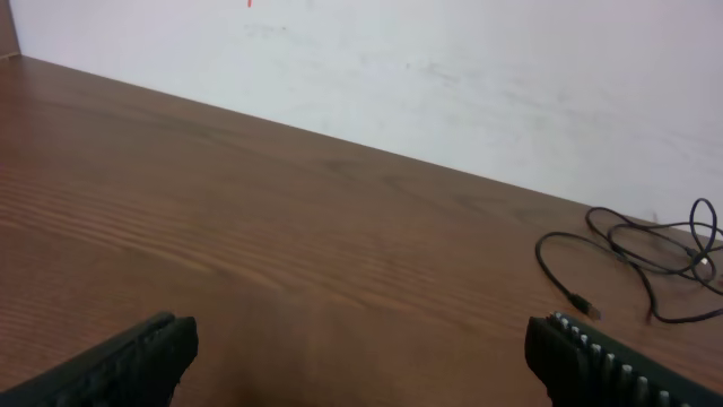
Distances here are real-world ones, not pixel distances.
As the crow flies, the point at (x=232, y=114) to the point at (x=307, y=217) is 28.2 cm.
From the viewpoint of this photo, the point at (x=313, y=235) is 38.9 cm away.
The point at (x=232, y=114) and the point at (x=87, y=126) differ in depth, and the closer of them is the point at (x=87, y=126).
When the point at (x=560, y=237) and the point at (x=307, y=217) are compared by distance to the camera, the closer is the point at (x=307, y=217).
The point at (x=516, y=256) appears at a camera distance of 45.6 cm.
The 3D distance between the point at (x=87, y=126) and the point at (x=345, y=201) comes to 33.8 cm.
